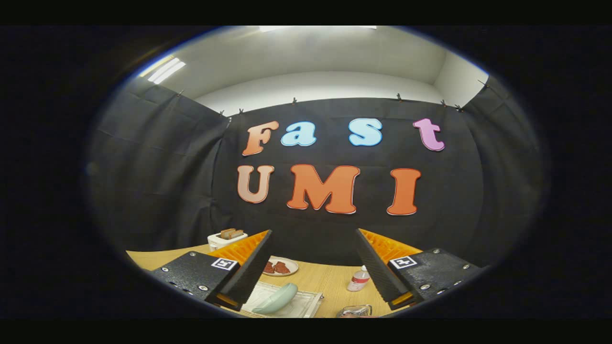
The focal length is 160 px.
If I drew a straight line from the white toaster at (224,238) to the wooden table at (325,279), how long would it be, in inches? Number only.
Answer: 19.2
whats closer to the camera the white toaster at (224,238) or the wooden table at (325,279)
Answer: wooden table
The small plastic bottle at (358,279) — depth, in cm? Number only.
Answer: 36.5
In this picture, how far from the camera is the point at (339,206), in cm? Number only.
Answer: 66.8
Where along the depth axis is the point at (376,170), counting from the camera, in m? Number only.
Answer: 0.647
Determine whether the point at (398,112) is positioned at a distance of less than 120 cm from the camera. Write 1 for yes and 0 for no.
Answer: 1
